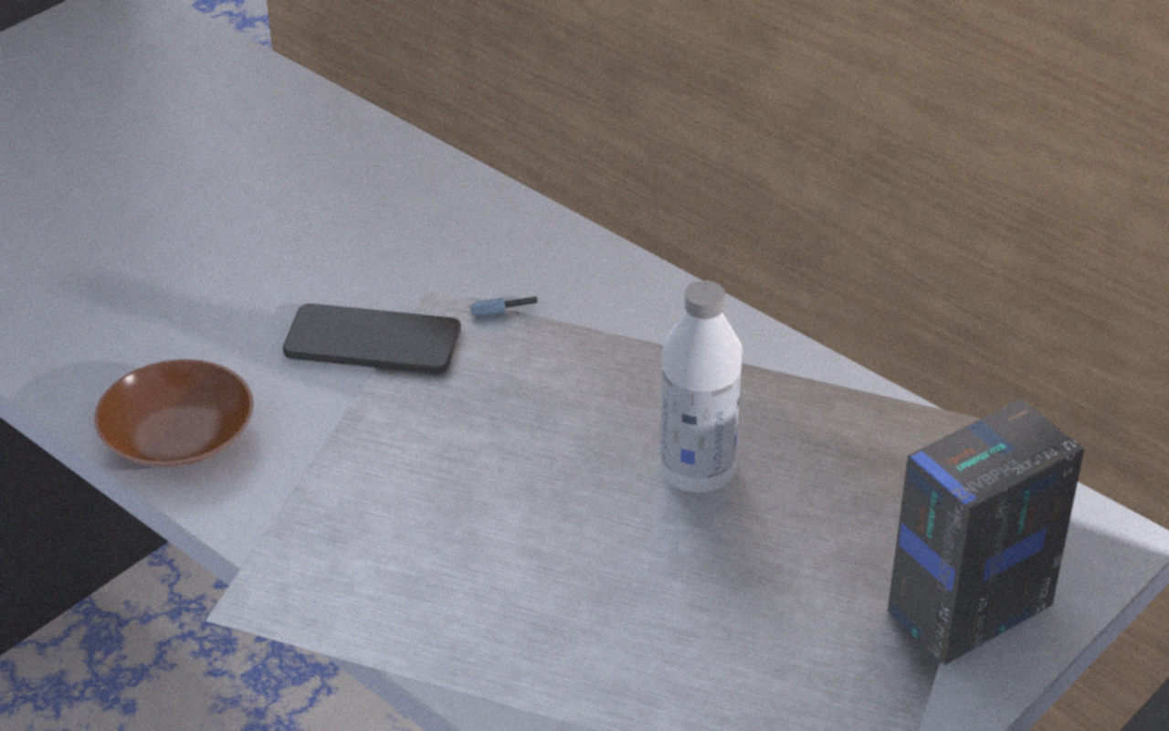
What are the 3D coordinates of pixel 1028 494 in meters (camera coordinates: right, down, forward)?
(0.308, 0.090, 1.483)

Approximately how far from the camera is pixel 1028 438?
150.0cm

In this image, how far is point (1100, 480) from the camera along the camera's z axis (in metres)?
1.97

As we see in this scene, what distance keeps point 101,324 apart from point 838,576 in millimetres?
680

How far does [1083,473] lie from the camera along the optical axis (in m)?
1.98

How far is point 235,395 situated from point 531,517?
276 millimetres

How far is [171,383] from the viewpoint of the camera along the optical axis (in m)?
1.77

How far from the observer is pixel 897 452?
5.655 ft

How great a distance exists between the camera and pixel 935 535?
149.6cm

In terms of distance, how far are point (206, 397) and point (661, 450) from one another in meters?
0.38

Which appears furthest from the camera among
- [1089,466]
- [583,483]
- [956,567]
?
[1089,466]

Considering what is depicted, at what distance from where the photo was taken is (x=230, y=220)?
77.33 inches

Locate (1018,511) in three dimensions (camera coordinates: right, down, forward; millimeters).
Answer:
(302, 101, 1488)

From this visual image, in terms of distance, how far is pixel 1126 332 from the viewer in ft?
6.09

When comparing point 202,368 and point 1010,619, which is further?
point 202,368

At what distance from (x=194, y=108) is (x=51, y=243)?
0.791ft

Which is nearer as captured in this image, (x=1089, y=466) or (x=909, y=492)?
(x=909, y=492)
